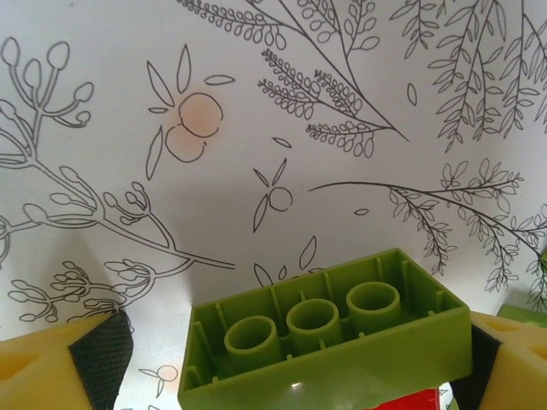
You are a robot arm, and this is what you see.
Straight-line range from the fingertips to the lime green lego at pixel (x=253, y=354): 19 millimeters.
